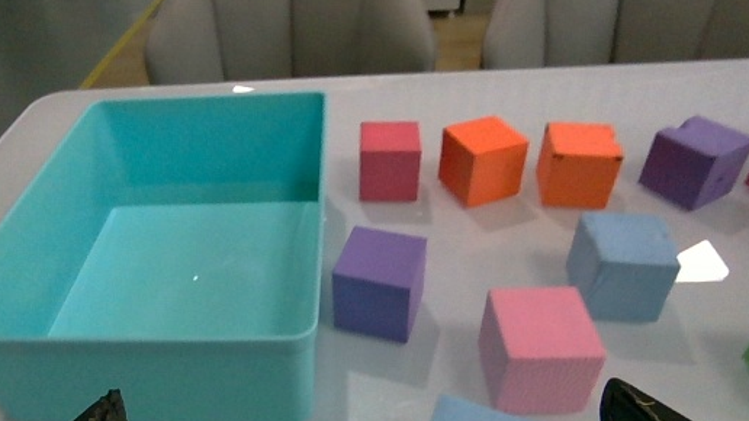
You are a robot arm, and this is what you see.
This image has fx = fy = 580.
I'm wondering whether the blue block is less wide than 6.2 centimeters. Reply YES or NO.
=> NO
